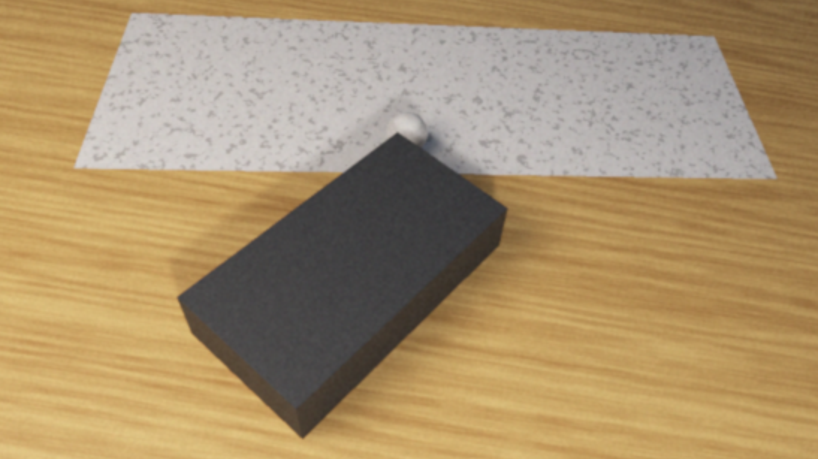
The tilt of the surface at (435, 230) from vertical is 90 deg.
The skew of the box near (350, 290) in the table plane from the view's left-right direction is 48 deg.
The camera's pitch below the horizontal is 54 deg.
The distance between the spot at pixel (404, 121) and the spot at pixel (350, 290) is 20 cm.
